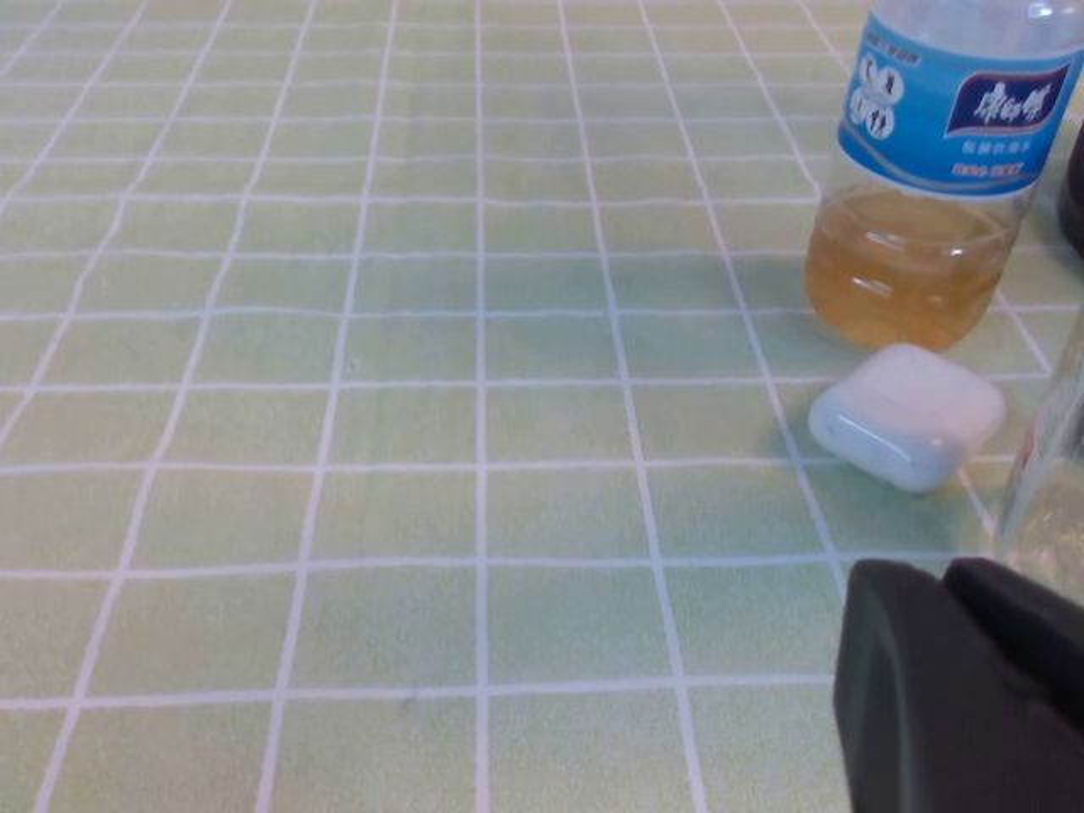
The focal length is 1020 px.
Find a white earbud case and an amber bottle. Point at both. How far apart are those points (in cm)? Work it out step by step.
White earbud case: pixel (910, 417), depth ~ 29.9 cm
Amber bottle: pixel (923, 188), depth ~ 31.1 cm
Offset across the image ~ 7.0 cm
Depth offset = 31.1 - 29.9 = 1.2 cm
Straight-line distance = sqrt(offset across the image**2 + depth offset**2) = sqrt(7.0**2 + 1.2**2) = 7.1 cm
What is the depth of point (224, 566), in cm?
27.8
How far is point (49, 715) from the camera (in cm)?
24.3
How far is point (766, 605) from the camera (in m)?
0.270
